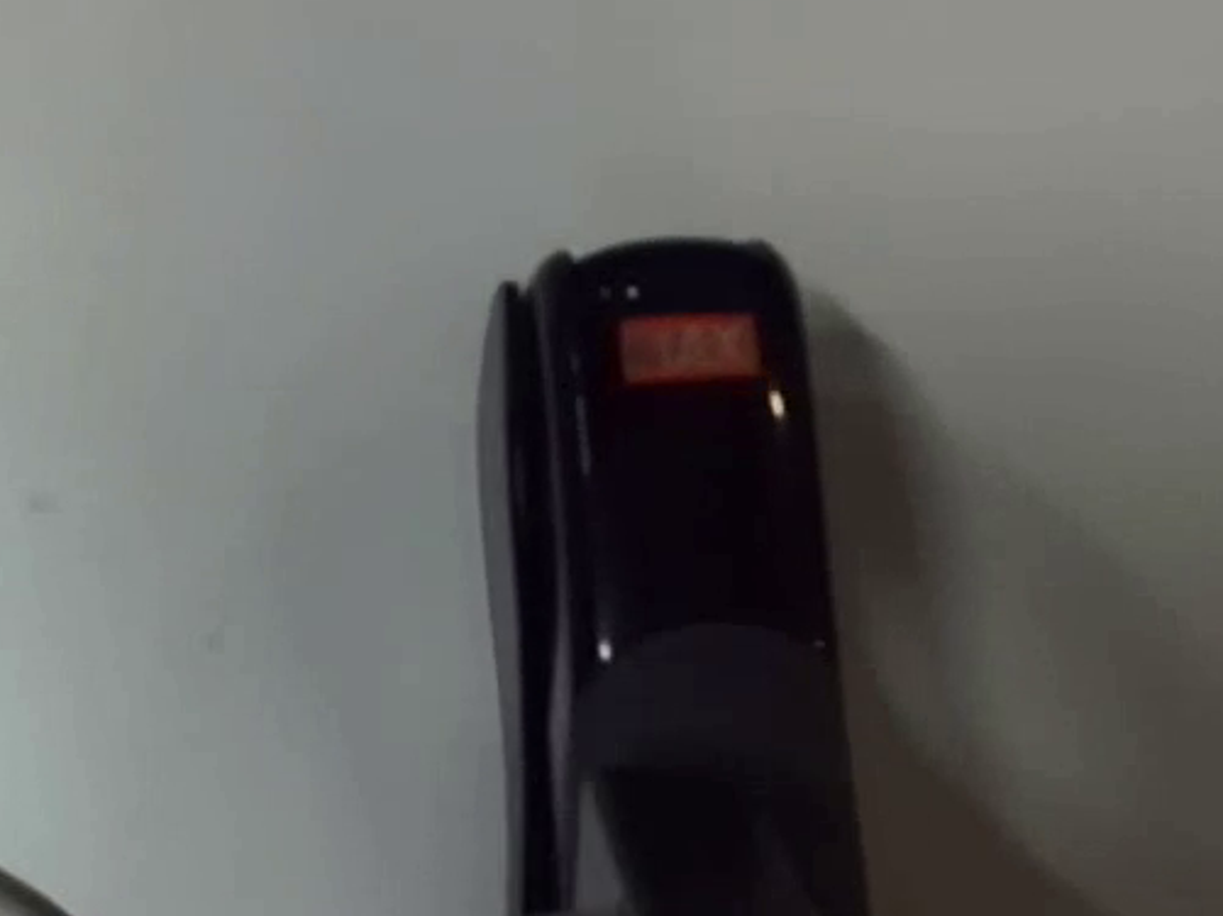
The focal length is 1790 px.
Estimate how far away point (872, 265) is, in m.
0.240
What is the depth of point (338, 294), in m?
0.240
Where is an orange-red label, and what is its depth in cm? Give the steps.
Location: (684, 350)
Edges: (621, 353), (760, 344)
Span in the image = √((760 - 621)² + (353 - 344)²) = 139 px
True span ≈ 1.5 cm
Depth = focal length × true span / span in the image = 1790 × 1.5 / 139 = 19.3 cm
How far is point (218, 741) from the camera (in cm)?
24.4
